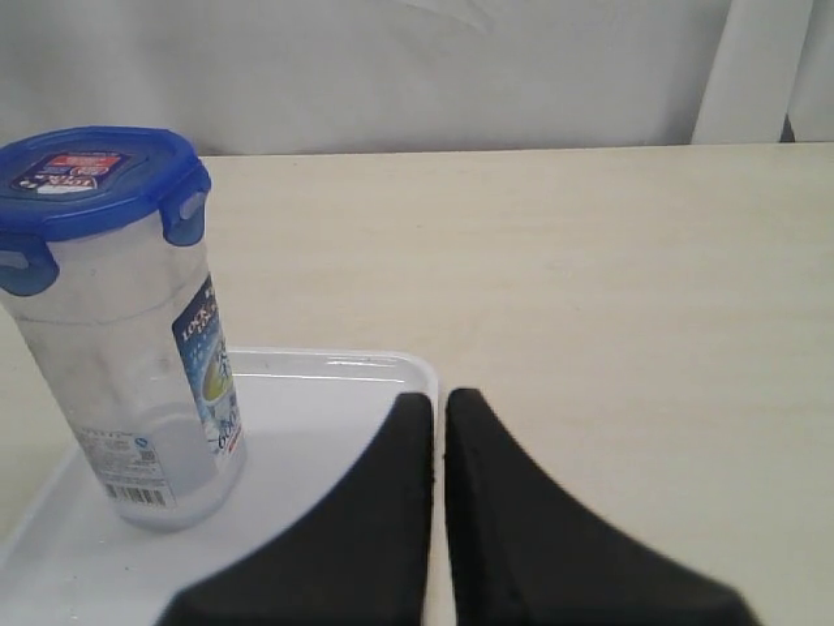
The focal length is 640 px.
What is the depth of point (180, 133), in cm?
70.9
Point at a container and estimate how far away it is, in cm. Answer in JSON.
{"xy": [145, 378], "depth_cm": 24.1}
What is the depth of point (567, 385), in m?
0.39
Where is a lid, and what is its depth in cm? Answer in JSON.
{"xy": [95, 179], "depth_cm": 21.1}
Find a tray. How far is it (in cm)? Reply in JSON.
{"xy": [313, 431], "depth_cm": 36.4}
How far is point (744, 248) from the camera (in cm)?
52.3
